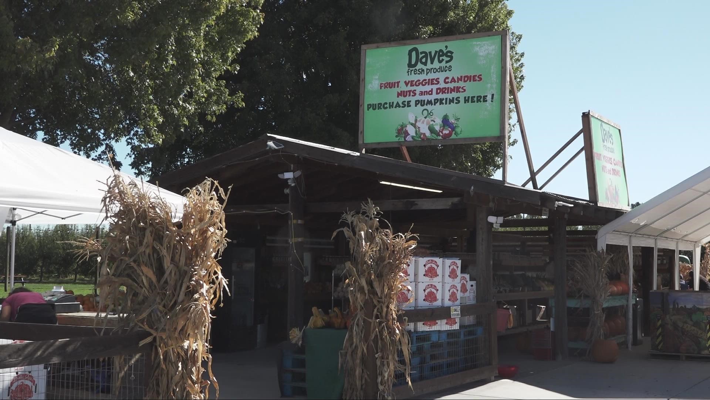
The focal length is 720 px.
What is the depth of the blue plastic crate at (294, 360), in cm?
825.8
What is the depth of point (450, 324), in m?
8.648
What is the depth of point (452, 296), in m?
8.773
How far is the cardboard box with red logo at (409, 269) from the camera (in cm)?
817.2
